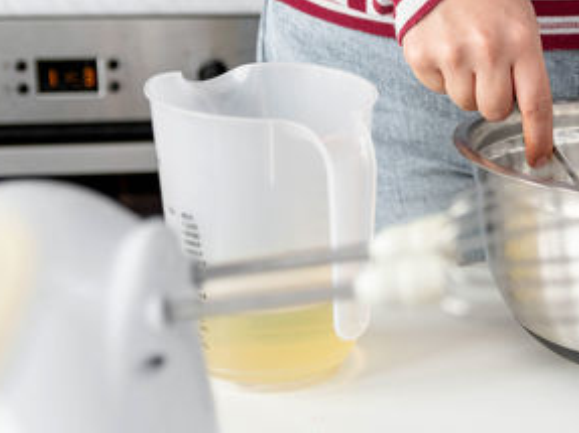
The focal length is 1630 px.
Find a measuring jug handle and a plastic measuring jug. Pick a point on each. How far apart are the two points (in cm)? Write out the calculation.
Measuring jug handle: pixel (352, 220), depth ≈ 91.8 cm
Plastic measuring jug: pixel (269, 200), depth ≈ 92.1 cm
Gap across the image ≈ 4.8 cm
Depth gap = 92.1 - 91.8 = 0.3 cm
Total distance = √(gap across the image² + depth gap²) = √(4.8² + 0.3²) = 4.8 cm
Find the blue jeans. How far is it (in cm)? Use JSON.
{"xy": [420, 109], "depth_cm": 127.9}
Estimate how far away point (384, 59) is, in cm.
126.8
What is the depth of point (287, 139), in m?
0.907
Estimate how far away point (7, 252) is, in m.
0.654
